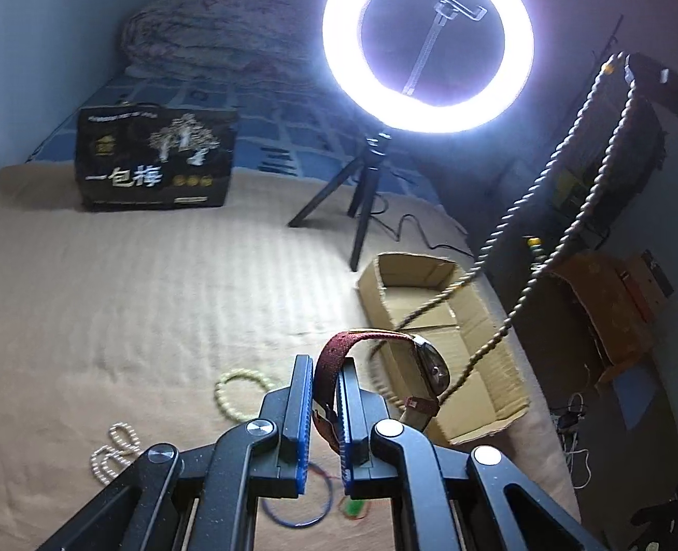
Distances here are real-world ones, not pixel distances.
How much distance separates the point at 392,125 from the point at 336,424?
0.372m

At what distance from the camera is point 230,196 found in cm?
49.4

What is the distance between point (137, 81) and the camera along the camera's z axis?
738 millimetres

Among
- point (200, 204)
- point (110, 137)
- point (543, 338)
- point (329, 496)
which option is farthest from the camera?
point (543, 338)

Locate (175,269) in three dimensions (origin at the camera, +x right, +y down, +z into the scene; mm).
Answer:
(-206, -9, 368)

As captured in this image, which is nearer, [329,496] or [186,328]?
[329,496]

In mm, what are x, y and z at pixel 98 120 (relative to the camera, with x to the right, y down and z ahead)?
(-312, -209, 293)

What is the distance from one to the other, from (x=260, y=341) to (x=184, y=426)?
13.2 centimetres

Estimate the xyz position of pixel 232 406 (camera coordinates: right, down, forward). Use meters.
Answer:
(-0.105, 0.130, 0.288)

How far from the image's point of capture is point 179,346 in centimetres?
30.6

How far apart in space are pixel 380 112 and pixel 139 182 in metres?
0.340

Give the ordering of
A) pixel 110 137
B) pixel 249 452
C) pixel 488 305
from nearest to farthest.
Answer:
pixel 249 452
pixel 110 137
pixel 488 305

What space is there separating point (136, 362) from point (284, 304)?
0.196 metres

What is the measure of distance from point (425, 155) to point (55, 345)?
6.813 ft

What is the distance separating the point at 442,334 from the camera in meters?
0.457

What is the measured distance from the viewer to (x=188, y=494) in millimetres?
61

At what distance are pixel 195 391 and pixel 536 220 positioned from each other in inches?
105.11

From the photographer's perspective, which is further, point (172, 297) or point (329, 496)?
point (172, 297)

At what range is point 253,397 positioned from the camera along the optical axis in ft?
0.993

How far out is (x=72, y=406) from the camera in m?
0.210

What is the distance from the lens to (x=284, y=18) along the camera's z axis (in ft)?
2.565

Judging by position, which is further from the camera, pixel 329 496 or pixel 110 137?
pixel 110 137

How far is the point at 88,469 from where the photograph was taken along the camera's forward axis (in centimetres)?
18.2
